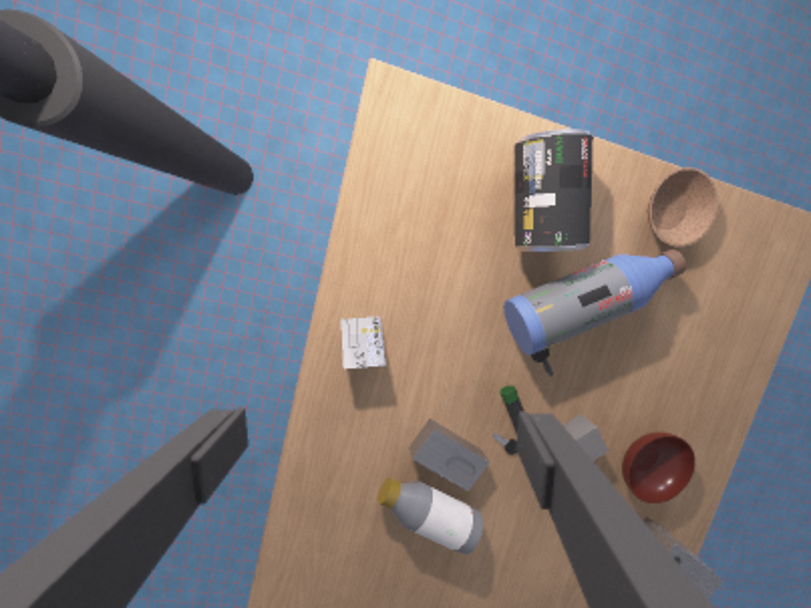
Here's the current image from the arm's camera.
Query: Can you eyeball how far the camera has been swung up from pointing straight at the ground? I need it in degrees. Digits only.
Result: 13
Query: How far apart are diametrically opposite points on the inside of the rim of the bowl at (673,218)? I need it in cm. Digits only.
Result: 8.0
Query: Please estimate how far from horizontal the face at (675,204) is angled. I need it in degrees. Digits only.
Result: 1
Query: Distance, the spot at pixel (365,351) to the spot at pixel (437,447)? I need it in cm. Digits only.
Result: 14.0
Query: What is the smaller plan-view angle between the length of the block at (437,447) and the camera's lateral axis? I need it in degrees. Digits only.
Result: 35
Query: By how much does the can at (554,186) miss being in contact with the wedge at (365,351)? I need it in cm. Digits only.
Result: 16.2
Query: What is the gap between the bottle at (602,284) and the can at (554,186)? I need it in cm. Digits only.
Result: 2.6
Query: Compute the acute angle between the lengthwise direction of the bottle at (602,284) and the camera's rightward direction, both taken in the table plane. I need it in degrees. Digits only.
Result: 21
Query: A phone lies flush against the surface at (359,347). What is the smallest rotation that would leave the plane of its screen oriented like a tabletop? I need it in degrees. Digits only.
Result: 43
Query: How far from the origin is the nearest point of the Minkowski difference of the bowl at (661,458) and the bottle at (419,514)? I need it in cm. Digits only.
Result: 18.6
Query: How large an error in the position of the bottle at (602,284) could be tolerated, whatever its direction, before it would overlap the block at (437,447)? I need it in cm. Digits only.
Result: 12.7
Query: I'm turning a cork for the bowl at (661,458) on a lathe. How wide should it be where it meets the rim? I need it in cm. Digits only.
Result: 9.0
